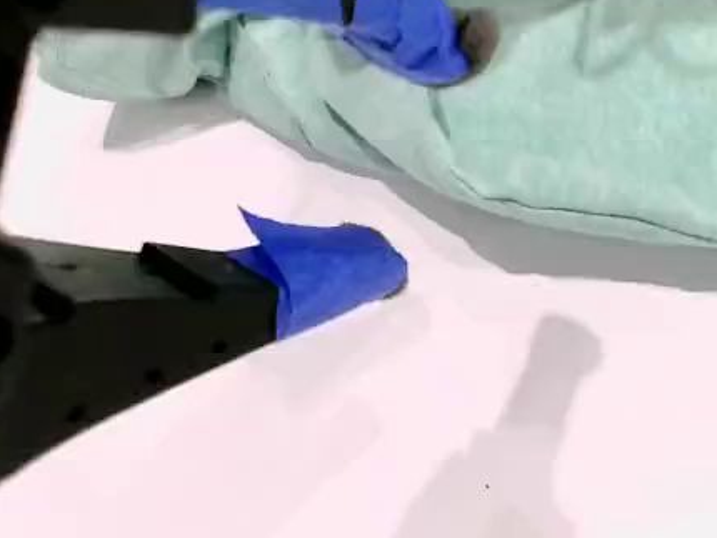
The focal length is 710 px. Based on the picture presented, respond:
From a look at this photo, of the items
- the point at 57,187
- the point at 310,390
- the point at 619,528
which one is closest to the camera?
the point at 619,528

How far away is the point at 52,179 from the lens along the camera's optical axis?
0.295 meters

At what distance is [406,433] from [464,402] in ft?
0.052

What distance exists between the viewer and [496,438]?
14.3cm

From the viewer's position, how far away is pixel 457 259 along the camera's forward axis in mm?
167

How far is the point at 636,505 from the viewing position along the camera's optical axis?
0.399 ft

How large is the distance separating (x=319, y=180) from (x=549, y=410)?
10.3 centimetres

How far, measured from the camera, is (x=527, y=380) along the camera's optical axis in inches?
5.66

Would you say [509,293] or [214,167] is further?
[214,167]

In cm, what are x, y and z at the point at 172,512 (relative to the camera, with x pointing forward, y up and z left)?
(18.9, -6.7, 4.5)

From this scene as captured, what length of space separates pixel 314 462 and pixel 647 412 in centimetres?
7.8

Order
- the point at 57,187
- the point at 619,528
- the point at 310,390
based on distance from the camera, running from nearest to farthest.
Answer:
1. the point at 619,528
2. the point at 310,390
3. the point at 57,187

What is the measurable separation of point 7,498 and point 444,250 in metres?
0.157

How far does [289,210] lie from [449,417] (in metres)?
0.088

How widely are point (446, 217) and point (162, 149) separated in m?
0.127

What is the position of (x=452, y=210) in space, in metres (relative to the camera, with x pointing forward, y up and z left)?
(0.174, 0.016, -0.023)

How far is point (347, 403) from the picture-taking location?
169mm

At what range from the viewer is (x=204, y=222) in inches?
9.12

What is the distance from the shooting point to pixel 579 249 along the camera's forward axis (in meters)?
0.148

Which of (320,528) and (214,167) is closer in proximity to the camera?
(320,528)

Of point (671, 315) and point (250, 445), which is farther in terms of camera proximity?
point (250, 445)

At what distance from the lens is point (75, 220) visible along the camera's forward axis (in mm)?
273

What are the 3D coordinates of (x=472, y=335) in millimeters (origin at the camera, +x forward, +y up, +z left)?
(156, -16, -25)
